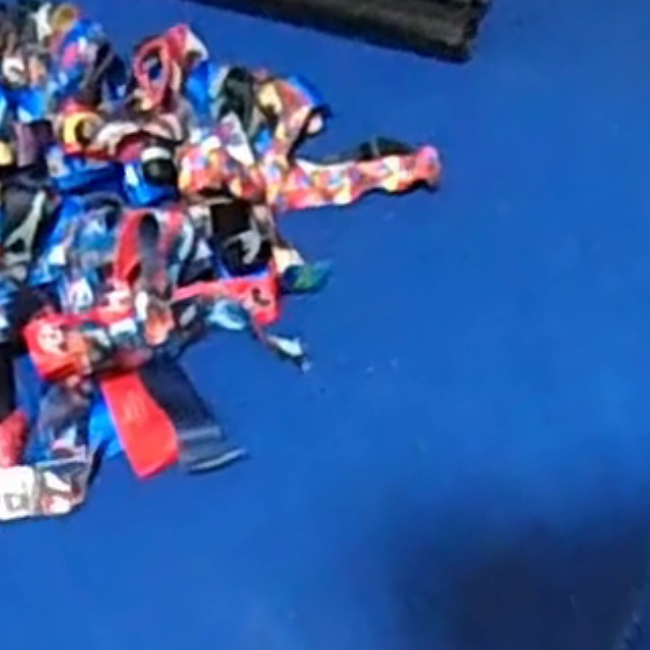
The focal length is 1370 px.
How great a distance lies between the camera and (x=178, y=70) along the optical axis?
636 millimetres

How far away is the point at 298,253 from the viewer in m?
0.592

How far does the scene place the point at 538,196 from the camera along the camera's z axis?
0.624 m

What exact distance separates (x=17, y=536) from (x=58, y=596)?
0.029m

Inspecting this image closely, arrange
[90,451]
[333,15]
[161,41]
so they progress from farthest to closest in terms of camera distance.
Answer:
1. [333,15]
2. [161,41]
3. [90,451]

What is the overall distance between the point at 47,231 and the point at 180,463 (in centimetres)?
12.2

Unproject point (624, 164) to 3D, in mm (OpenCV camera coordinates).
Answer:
(139, -75, 638)

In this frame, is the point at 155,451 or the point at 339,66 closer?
the point at 155,451

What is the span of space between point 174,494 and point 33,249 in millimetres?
130

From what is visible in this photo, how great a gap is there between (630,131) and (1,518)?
0.343m

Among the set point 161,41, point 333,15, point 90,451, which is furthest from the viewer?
point 333,15

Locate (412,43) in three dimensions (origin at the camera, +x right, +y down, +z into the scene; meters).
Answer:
(0.045, -0.145, 0.697)

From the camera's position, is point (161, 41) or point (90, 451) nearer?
point (90, 451)

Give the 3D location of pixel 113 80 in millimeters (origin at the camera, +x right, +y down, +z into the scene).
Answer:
(-100, -116, 638)

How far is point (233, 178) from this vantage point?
59.3 cm

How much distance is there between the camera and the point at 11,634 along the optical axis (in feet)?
1.611

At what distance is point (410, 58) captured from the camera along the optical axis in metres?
0.700

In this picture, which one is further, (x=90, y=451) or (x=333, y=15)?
(x=333, y=15)

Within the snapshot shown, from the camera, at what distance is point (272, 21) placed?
28.53 inches

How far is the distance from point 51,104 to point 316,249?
14.4cm

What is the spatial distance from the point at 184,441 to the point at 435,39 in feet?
0.895

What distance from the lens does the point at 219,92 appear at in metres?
0.631

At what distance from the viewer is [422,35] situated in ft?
2.272
